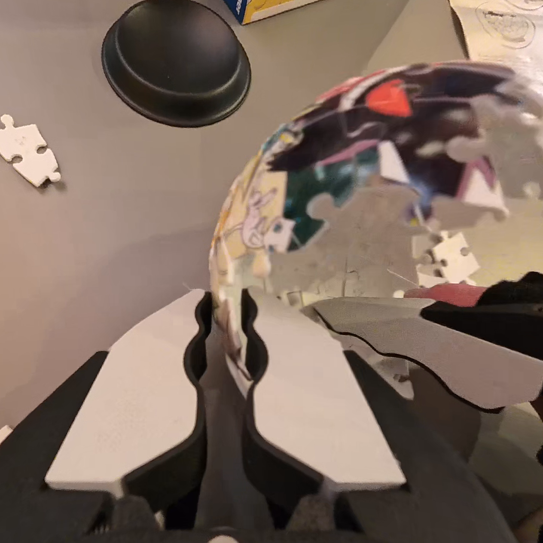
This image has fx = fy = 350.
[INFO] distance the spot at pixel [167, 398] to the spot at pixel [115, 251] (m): 0.123
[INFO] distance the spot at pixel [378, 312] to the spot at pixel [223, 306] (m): 0.072
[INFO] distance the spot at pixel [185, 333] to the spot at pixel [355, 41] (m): 0.272
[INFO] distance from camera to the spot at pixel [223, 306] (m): 0.113
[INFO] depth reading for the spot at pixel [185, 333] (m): 0.096
